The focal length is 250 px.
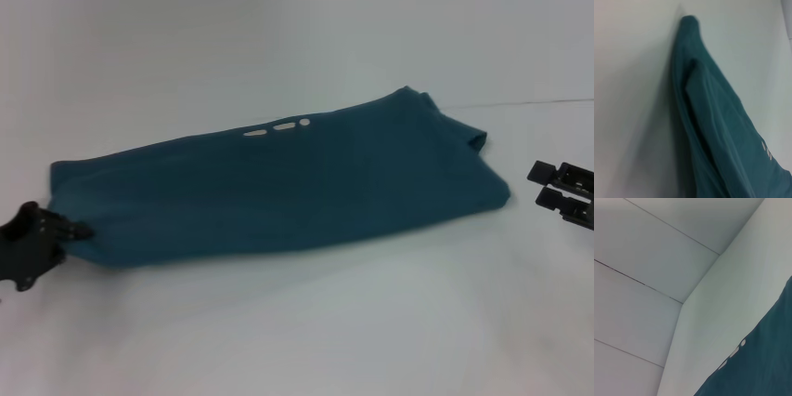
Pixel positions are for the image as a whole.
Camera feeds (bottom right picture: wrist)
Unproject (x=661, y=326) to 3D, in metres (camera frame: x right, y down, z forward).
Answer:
(-0.153, 0.147, 1.235)

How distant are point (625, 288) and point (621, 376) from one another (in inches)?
16.98

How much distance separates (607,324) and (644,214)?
495 mm

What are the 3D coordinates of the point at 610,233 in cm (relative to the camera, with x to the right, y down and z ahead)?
(-36.0, -27.9, 112.2)

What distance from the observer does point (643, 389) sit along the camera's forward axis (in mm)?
1023

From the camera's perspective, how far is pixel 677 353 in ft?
3.338

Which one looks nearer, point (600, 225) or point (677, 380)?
point (677, 380)

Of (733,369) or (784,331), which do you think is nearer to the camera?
(784,331)

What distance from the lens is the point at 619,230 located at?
1106 mm

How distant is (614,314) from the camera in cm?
115.6

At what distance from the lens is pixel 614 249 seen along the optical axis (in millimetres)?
1176

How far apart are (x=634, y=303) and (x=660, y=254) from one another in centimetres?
27.7

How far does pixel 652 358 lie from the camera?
111.8cm

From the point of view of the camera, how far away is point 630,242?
1.140 meters

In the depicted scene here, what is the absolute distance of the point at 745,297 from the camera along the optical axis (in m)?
0.646

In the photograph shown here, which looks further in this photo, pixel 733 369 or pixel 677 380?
pixel 677 380

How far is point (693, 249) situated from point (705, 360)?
568mm
